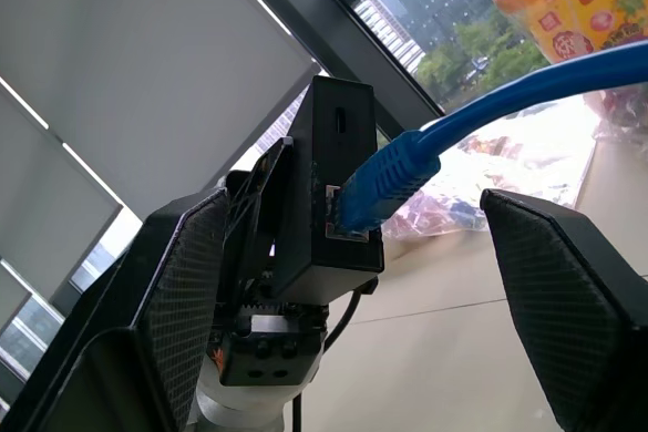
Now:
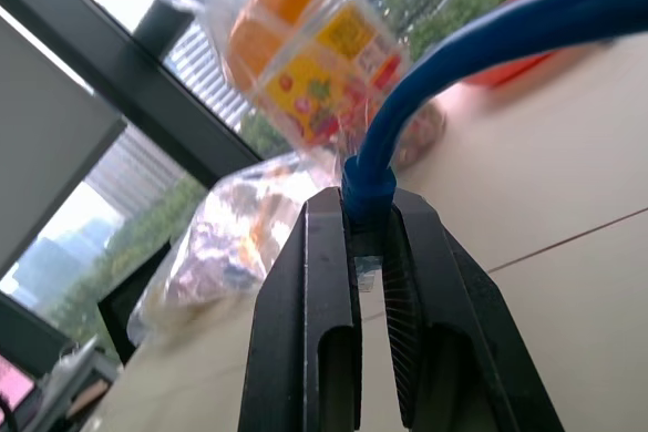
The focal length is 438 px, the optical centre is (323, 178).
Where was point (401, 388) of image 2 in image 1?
on the gripper
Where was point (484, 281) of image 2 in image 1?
on the gripper
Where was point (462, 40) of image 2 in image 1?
on the gripper
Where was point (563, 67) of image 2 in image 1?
out of view
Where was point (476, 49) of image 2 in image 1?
on the gripper
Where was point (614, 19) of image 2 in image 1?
on the gripper
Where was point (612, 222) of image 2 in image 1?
out of view
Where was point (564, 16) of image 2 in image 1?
on the gripper
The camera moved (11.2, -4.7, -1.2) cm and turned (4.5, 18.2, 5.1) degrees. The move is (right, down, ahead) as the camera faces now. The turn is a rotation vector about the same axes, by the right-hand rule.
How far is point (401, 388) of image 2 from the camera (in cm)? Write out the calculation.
Match in image 1: it moves with the camera, so can't triangulate
Estimated depth ≈ 7.0 cm
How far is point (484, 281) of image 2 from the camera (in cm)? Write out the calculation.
Match in image 1: it moves with the camera, so can't triangulate
Estimated depth ≈ 6.8 cm
